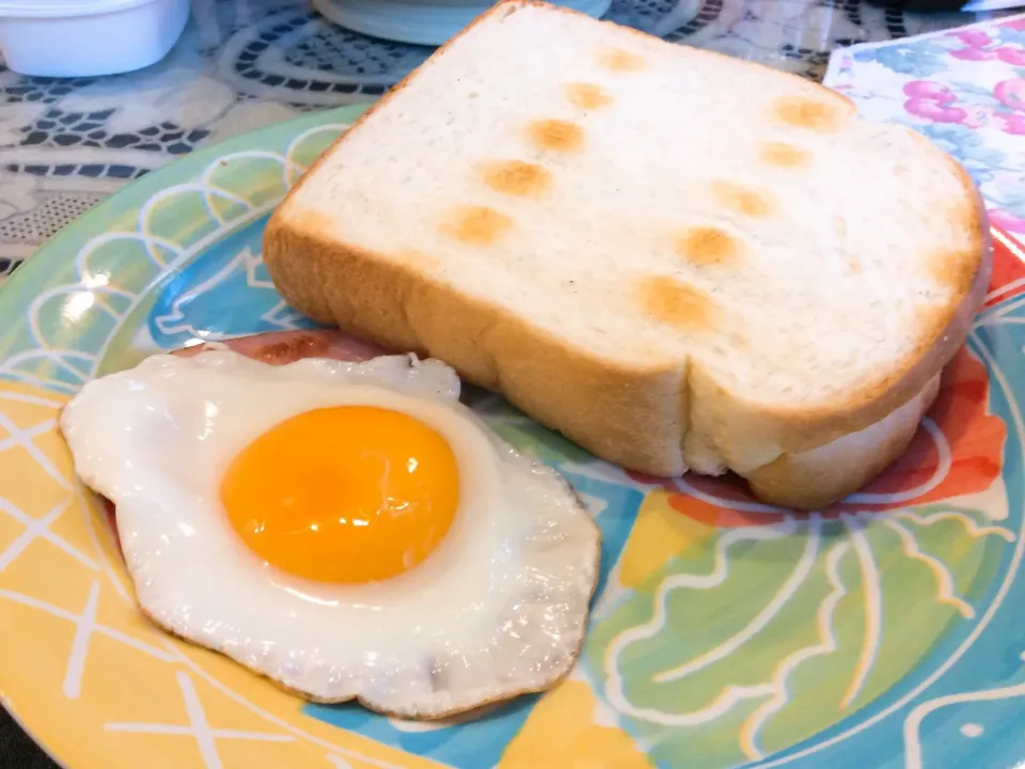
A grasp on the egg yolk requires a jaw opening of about 42 mm.
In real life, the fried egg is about 98 mm long.
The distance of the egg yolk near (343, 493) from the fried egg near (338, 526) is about 6 mm.
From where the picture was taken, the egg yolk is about 207 mm away.
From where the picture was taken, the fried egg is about 203 mm away.
